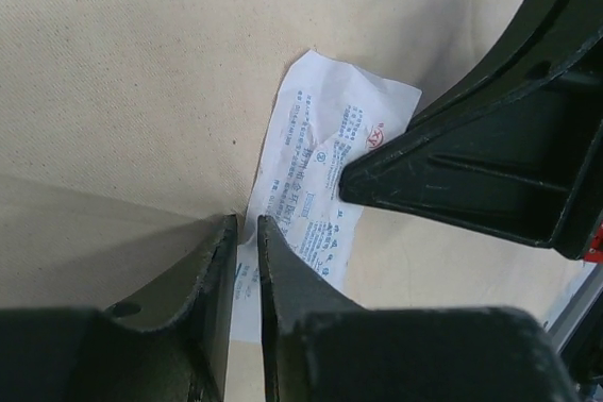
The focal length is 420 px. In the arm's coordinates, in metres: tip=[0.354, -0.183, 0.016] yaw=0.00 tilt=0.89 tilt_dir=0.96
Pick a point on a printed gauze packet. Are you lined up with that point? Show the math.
Printed gauze packet: at (334, 112)
Spot straight below the gripper: (242, 218)
Offset right in the picture ~ 0.037 m
Offset up in the picture ~ 0.037 m
Picture right, in the arm's axes = (cos(yaw), sin(yaw)) = (cos(0.00), sin(0.00)) = (1.000, 0.000)
Picture up, in the arm's axes = (-sin(yaw), cos(yaw)) = (0.000, 1.000)
Move = offset right * picture right + offset up * picture up = 0.037 * (1.000, 0.000) + 0.037 * (0.000, 1.000) = (0.037, 0.037) m
New position = tip + move = (0.354, -0.183) + (0.037, 0.037) = (0.391, -0.146) m
Distance to move = sqrt(0.037**2 + 0.037**2) = 0.052 m
Lined up (within 0.02 m)? 0.052 >= 0.02, so no
